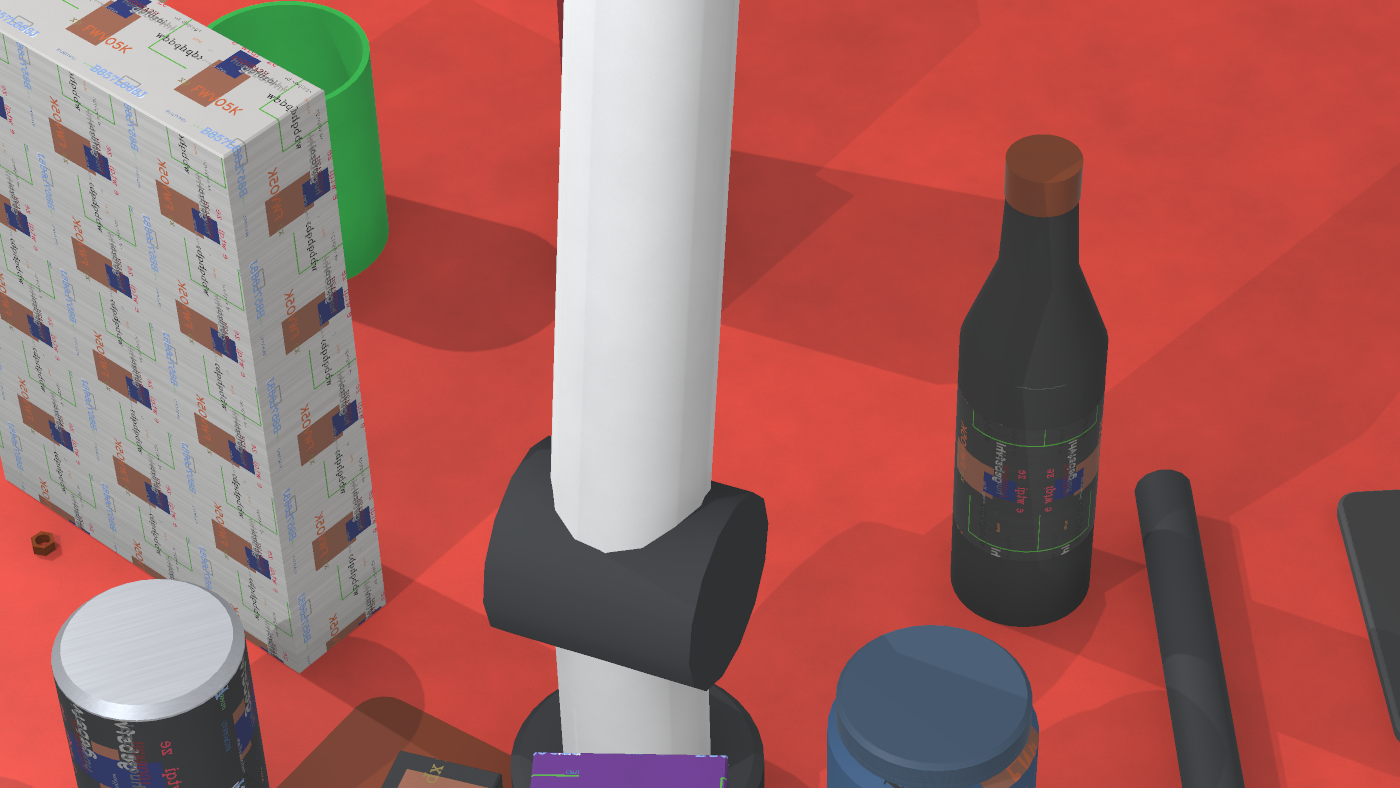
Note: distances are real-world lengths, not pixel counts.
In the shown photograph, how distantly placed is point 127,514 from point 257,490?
115mm

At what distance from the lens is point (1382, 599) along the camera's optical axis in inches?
57.93

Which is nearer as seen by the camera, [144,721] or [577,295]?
[577,295]

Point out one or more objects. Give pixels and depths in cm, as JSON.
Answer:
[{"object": "bottle", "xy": [1030, 404], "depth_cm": 138.8}]

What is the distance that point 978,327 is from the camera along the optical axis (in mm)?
1388

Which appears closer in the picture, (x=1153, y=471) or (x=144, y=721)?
(x=144, y=721)

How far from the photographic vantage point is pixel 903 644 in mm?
1310

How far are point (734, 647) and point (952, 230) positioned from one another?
1.322 ft

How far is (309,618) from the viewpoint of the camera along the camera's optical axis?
1.451 meters

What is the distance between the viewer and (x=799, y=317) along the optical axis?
1.624 meters

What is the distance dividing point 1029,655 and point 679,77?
397 millimetres

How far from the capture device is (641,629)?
127.1cm

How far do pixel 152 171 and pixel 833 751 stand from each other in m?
0.337

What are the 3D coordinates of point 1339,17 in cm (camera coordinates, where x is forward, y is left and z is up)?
(178.6, -32.9, 19.4)

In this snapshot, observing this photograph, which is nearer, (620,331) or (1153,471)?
(620,331)

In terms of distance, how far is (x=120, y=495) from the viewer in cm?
148.5

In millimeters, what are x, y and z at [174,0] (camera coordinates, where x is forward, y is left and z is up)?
(1818, 275, 206)

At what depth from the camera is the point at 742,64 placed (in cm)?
176.7
